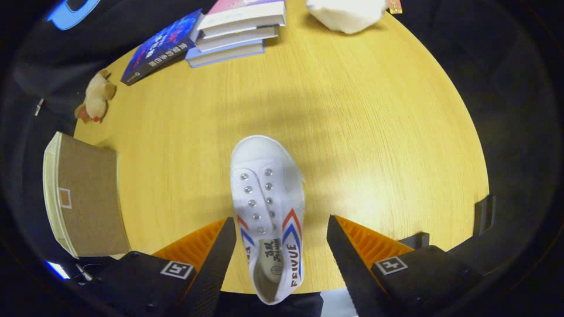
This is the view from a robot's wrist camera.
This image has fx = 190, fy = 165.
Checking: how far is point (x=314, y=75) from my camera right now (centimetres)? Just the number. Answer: 28.9
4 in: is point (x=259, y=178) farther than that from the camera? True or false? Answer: true
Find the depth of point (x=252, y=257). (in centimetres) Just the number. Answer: 19.8
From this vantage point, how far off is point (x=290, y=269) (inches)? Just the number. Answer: 7.4
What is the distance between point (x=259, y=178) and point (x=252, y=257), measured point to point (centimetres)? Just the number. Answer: 11.1
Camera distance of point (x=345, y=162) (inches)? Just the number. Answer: 9.9
